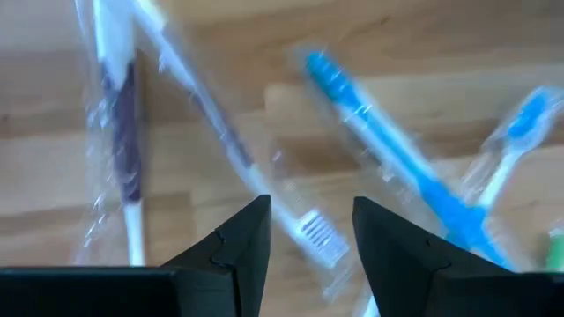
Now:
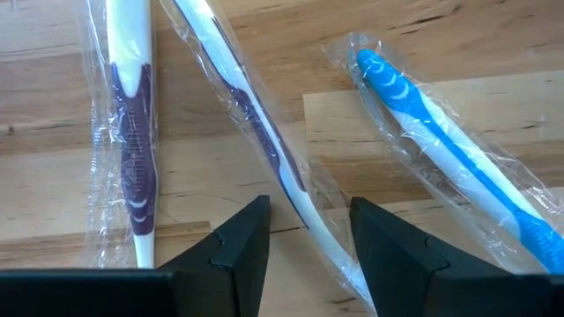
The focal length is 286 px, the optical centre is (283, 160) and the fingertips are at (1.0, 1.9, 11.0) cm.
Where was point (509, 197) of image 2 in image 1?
[415, 164]
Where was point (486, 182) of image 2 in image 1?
[399, 155]
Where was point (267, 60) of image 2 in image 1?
[236, 58]
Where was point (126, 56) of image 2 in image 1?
[114, 56]
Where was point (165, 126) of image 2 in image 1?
[148, 114]
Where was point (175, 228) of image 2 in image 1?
[159, 198]
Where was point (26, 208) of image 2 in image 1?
[24, 185]
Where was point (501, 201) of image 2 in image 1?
[410, 168]
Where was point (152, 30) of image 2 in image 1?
[137, 35]
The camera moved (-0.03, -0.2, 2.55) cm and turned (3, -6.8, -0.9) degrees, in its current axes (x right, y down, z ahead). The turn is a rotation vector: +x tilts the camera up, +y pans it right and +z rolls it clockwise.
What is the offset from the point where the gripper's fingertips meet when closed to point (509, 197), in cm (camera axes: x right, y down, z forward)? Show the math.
Match in image 1: (415, 164)
Lens distortion: small
Without the rotation = (415, 164) rotated by (-3, 6.8, 0.9) degrees = (459, 182)
Parallax in x = 459 - 509 = -50 px
Pixels from centre = 459 - 283 = 176 px
Depth = (focal length × move right - pixels from centre × move ahead) / parallax = (286 × (-0.03) - 176 × 2.55) / (-50) = (-8.58 - 448.8) / (-50) = -457.38 / (-50) = 9.1 cm
Right of the camera ≈ 7.4 cm
Down from the camera ≈ 1.2 cm
Offset = (right, down, depth) - fingertips = (7.4, 1.2, 9.1) - (1.0, 1.9, 11.0) = (6.4, -0.7, -1.9) cm
Between the fingers? no
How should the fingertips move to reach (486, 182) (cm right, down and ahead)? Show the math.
Match in image 1: (399, 155)
Lens distortion: small
Without the rotation = (399, 155) rotated by (-3, 6.8, 0.9) degrees = (441, 172)
Parallax in x = 441 - 486 = -45 px
Pixels from centre = 441 - 283 = 158 px
Depth = (focal length × move right - pixels from centre × move ahead) / parallax = (286 × (-0.03) - 158 × 2.55) / (-45) = (-8.58 - 402.9) / (-45) = -411.48 / (-45) = 9.1 cm
Right of the camera = (x - centre x) × depth / focal length = (486 - 283) × 9.1 / 286 = 6.5 cm
Down from the camera = (y - centre y) × depth / focal length = (182 - 160) × 9.1 / 286 = 0.7 cm
Offset = (right, down, depth) - fingertips = (6.5, 0.7, 9.1) - (1.0, 1.9, 11.0) = (5.5, -1.2, -1.9) cm
Between the fingers? no
